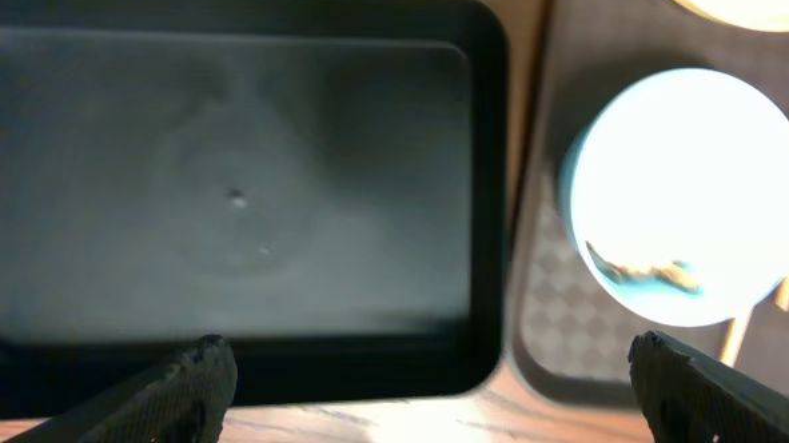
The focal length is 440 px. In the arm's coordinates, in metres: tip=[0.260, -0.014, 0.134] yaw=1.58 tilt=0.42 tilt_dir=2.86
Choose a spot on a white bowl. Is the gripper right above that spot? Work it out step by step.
White bowl: at (685, 180)
Going straight down, the gripper lands at: (393, 252)
Gap right in the image: about 0.168 m
Gap up in the image: about 0.040 m
Image right, in the arm's axes = (cos(yaw), sin(yaw)) = (cos(1.58), sin(1.58)) = (-0.009, 1.000)
Image up, in the arm's axes = (-sin(yaw), cos(yaw)) = (-1.000, -0.009)
Move = gap right * image right + gap up * image up = 0.168 * (-0.009, 1.000) + 0.040 * (-1.000, -0.009) = (-0.042, 0.168) m
New position = tip + move = (0.260, -0.014) + (-0.042, 0.168) = (0.218, 0.154) m
Length of the move = sqrt((-0.042)^2 + 0.168^2) = 0.173 m
Lined up (within 0.02 m)? 0.173 >= 0.02, so no
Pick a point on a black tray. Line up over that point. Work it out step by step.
Black tray: at (252, 134)
Going straight down, the gripper lands at: (393, 252)
Gap right in the image: about -0.072 m
Gap up in the image: about 0.063 m
Image right, in the arm's axes = (cos(yaw), sin(yaw)) = (cos(1.58), sin(1.58)) = (-0.009, 1.000)
Image up, in the arm's axes = (-sin(yaw), cos(yaw)) = (-1.000, -0.009)
Move = gap right * image right + gap up * image up = -0.072 * (-0.009, 1.000) + 0.063 * (-1.000, -0.009) = (-0.062, -0.073) m
New position = tip + move = (0.260, -0.014) + (-0.062, -0.073) = (0.198, -0.087) m
Length of the move = sqrt((-0.062)^2 + (-0.073)^2) = 0.096 m
Lined up before moving (within 0.02 m)? 0.096 >= 0.02, so no
